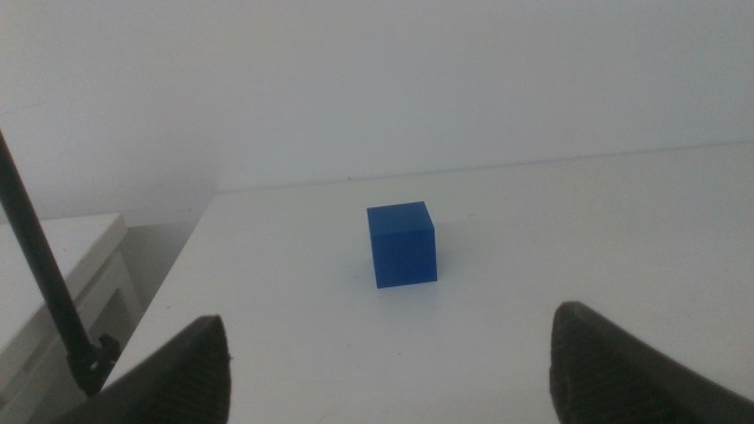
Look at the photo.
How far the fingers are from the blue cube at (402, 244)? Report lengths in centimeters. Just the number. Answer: 29.9
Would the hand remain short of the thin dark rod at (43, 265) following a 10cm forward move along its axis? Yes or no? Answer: Yes
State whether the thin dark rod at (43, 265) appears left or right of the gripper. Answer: left
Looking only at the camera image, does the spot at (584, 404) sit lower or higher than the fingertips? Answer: Lower
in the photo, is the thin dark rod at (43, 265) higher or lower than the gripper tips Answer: Higher
